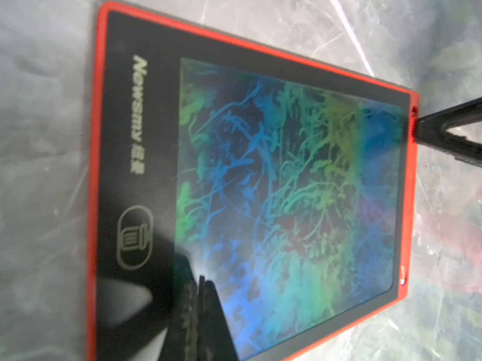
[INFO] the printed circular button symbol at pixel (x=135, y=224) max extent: 2.1cm
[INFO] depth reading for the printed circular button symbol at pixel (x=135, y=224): 8.4cm
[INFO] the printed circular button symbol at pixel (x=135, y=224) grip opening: 1.2cm
